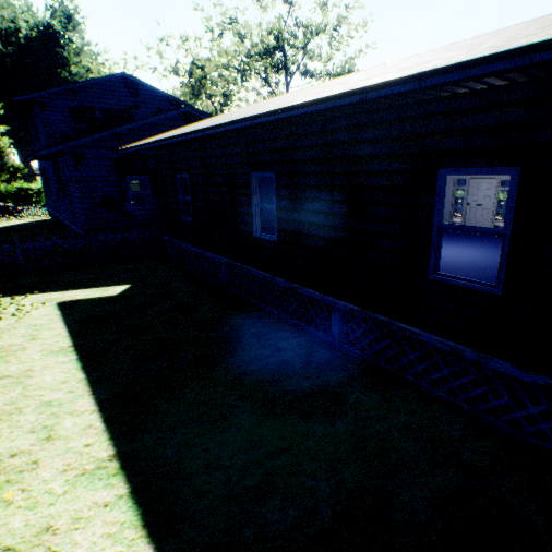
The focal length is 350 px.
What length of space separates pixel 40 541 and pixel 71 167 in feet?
50.8

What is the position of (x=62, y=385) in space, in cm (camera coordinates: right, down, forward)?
(-372, 193, 643)

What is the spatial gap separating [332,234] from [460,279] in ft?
8.53

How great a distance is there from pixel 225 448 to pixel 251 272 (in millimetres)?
5209

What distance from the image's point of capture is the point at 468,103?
4.25 metres

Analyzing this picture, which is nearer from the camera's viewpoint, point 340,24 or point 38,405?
point 38,405

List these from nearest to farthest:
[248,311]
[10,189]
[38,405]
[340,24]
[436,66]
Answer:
[436,66]
[38,405]
[248,311]
[340,24]
[10,189]

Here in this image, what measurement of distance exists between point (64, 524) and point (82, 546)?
395 mm

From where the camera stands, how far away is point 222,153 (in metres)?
9.69

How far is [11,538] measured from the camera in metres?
3.77

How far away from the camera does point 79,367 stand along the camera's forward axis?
23.0ft

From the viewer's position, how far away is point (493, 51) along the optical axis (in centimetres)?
293

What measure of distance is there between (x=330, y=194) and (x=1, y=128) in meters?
54.9

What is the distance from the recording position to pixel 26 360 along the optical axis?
7.37 meters

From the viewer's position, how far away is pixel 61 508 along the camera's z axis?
4059 millimetres

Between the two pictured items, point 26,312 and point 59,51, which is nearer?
point 26,312

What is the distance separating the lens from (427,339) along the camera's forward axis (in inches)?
208

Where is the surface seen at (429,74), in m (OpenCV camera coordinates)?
(1.53, -2.00, 3.34)

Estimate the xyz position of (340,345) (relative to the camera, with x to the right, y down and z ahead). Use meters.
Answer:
(1.38, 1.44, 7.22)

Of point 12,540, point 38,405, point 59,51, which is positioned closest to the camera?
point 12,540

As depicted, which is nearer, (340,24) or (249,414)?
(249,414)

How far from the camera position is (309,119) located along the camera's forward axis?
644 centimetres

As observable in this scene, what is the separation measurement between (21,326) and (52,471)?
19.0 ft
